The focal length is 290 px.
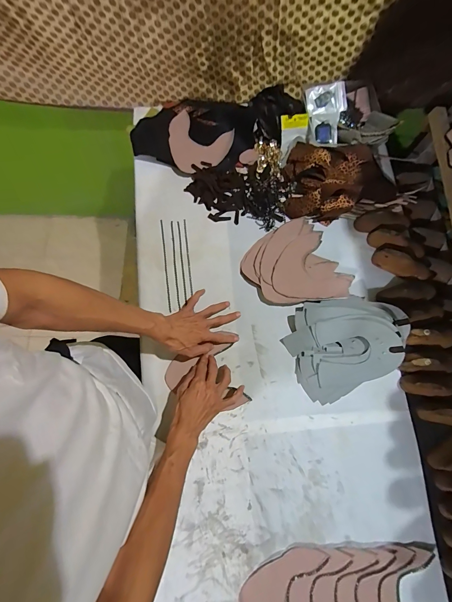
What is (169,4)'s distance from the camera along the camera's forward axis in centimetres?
67.7

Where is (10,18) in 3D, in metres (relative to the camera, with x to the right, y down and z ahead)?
(-0.521, -0.683, 0.700)

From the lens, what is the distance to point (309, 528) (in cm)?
57.9

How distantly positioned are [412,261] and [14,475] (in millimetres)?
776

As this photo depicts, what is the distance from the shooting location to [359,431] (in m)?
0.624

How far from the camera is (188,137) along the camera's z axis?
759mm

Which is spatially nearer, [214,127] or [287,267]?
[287,267]

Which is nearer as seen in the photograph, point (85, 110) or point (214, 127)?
point (214, 127)

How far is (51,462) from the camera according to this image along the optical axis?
0.247 metres

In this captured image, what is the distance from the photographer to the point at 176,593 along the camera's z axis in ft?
1.784

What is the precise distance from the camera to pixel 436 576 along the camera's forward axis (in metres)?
0.560

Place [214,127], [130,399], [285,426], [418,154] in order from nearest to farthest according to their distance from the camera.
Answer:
1. [130,399]
2. [285,426]
3. [214,127]
4. [418,154]

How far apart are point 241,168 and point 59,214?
46.55 inches

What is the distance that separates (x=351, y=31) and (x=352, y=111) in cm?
18.1

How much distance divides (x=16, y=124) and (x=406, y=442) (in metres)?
1.513

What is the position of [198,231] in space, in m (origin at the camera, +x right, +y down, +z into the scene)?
(-0.068, -0.173, 0.722)

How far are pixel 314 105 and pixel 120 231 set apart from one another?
1111 millimetres

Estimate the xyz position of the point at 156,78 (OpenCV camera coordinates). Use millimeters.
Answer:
(-202, -646, 843)

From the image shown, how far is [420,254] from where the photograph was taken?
71.4cm

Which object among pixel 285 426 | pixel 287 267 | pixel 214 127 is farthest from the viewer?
pixel 214 127

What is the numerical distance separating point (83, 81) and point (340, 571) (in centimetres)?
136.6

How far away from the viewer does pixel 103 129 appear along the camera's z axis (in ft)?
3.391

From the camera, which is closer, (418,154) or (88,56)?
(88,56)
